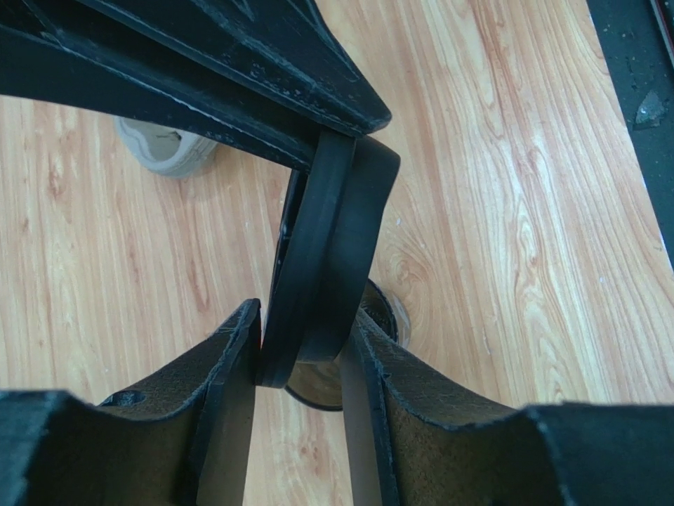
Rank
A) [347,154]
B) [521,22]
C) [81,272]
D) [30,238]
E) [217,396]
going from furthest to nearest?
[30,238] > [81,272] > [521,22] > [347,154] > [217,396]

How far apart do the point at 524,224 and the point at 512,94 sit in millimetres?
95

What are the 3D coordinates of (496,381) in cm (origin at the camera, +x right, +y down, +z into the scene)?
(11.2, 9.1, 32.9)

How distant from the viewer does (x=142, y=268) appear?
46.2 centimetres

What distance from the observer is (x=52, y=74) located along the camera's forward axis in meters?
0.09

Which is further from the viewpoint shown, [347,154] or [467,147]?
[467,147]

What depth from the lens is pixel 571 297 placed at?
12.47 inches

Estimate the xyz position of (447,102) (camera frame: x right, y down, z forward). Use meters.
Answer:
(0.084, -0.115, 0.357)

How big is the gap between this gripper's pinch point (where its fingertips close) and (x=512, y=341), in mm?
228

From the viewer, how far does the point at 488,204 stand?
341mm

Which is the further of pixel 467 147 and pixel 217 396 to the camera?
pixel 467 147

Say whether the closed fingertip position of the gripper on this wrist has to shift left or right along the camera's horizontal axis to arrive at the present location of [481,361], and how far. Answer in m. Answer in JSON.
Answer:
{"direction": "right", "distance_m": 0.115}

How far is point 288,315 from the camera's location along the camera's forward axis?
0.346ft

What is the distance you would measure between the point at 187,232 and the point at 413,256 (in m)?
0.22

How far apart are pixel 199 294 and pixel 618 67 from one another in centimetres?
37.9

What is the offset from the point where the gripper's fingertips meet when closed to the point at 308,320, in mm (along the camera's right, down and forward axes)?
(5, -4, -40)

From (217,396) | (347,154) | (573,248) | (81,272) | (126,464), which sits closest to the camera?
(126,464)

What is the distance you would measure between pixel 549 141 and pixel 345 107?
10.81 inches

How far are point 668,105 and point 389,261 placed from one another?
0.21 meters

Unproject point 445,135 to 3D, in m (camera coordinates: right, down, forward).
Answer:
(0.082, -0.089, 0.356)

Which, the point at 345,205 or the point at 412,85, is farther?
the point at 412,85

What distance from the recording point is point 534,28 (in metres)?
0.34

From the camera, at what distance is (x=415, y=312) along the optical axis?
0.35 metres

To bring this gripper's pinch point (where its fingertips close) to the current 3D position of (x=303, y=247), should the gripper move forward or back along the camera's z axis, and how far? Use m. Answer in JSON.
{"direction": "back", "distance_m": 0.046}

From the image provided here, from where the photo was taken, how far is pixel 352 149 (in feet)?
0.35

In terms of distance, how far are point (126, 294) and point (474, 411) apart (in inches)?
18.40

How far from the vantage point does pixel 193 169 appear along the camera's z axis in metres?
0.39
